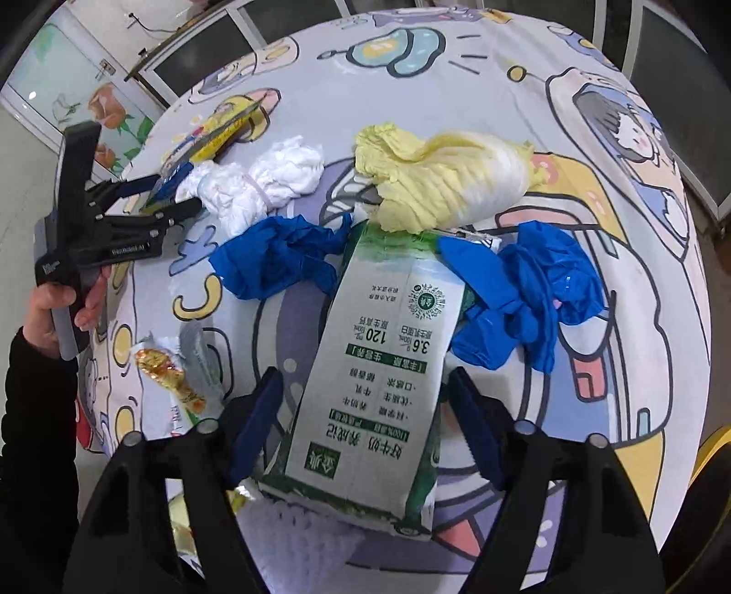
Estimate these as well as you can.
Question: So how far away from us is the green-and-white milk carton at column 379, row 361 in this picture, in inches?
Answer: 4.3 in

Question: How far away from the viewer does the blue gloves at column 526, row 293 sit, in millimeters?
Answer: 106 mm

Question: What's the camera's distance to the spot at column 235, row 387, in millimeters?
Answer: 154 mm

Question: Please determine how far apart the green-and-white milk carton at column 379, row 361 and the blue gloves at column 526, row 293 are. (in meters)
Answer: 0.068 m

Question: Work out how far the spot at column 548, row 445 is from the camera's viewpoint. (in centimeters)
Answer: 6.0 cm

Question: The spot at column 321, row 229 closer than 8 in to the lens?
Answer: yes

